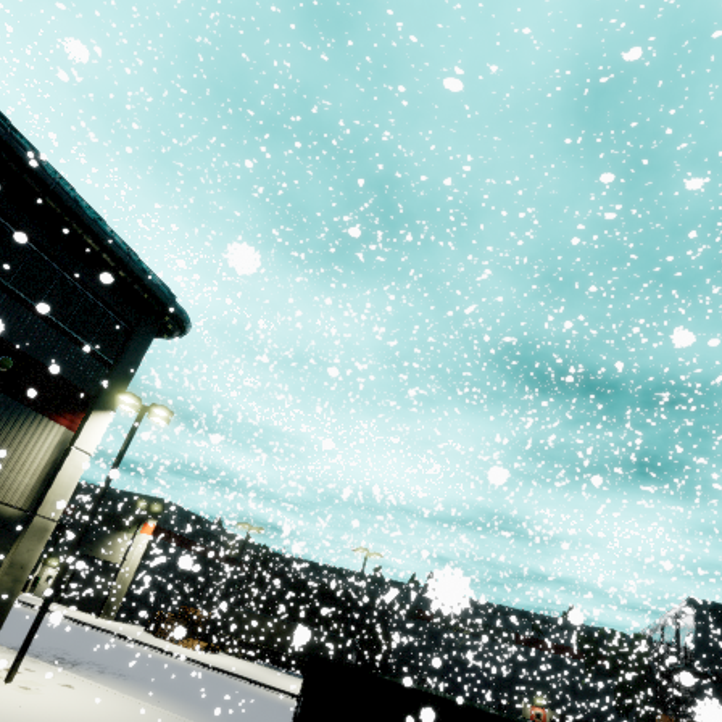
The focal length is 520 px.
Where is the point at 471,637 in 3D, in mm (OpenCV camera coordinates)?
(12039, 30146, 54213)

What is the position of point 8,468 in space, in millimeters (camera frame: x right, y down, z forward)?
(-11377, 3522, 17004)

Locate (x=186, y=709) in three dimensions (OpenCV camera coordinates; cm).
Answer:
(-703, 1411, 2041)

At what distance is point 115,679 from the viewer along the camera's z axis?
2256 centimetres

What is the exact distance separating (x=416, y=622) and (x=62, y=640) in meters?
38.7

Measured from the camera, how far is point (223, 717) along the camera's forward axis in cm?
2077

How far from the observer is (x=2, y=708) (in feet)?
44.9

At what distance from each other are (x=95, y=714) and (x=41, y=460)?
325 inches

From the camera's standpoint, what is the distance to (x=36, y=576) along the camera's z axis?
49.3 meters

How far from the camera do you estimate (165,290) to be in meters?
21.1

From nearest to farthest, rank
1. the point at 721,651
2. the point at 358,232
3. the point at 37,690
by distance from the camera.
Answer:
the point at 358,232, the point at 37,690, the point at 721,651

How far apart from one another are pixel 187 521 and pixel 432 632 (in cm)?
2927

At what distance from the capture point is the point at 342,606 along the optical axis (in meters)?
49.7

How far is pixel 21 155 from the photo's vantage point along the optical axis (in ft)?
51.6

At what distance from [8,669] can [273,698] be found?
15668 mm

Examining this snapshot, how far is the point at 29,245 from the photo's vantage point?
57.1 feet

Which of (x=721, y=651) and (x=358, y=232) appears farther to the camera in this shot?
(x=721, y=651)

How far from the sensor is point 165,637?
134 ft

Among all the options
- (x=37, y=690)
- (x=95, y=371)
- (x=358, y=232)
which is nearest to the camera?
(x=358, y=232)

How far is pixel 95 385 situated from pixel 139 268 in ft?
15.5

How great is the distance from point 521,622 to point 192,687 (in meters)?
39.7

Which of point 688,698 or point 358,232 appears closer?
point 358,232

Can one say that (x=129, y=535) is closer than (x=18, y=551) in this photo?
No
